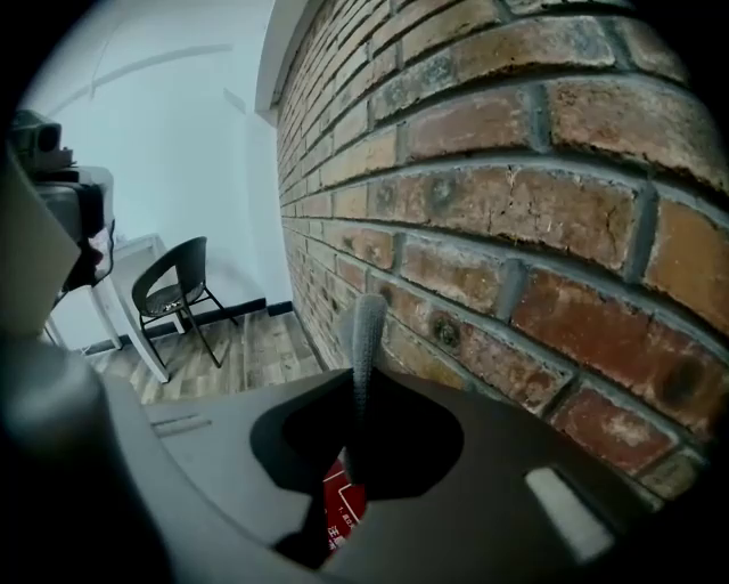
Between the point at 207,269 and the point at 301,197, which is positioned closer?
the point at 301,197

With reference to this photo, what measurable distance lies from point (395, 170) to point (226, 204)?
128.6 centimetres

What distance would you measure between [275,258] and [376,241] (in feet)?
3.622

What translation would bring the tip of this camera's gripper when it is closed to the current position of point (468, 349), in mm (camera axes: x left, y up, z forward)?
(-101, -4, 29)

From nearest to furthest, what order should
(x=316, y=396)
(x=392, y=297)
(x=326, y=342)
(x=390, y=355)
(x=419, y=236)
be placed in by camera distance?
(x=316, y=396), (x=419, y=236), (x=392, y=297), (x=390, y=355), (x=326, y=342)

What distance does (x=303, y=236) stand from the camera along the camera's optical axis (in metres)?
0.562

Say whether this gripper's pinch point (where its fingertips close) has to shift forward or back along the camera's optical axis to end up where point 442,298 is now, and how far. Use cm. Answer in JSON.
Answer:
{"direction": "forward", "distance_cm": 4.4}

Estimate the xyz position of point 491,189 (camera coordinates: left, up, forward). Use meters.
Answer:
(-0.087, 0.065, 0.092)

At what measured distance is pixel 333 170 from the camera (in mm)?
277

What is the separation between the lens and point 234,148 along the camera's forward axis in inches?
30.21

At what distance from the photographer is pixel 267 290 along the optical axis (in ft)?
3.856

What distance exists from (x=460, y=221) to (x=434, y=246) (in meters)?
0.033

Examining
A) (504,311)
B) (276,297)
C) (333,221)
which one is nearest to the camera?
(504,311)

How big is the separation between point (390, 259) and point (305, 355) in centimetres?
88.4

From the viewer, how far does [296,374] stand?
774 millimetres

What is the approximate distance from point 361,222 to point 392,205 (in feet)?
0.228

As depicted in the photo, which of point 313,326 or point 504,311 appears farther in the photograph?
point 313,326

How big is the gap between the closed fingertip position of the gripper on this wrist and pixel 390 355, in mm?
161

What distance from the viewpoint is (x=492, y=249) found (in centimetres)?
10.3

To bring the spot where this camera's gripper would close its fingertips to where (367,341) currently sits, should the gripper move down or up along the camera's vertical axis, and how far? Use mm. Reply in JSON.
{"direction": "up", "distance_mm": 19}

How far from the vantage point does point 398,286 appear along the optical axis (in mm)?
202

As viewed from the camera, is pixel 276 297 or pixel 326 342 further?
pixel 276 297

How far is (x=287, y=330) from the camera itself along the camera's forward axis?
1.095 m

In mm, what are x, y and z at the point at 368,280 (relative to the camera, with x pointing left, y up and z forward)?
(-7, 9, 257)

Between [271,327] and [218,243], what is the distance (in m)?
0.717

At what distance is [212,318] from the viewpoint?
1110 millimetres

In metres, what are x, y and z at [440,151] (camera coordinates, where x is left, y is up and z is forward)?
(-0.063, 0.112, 0.114)
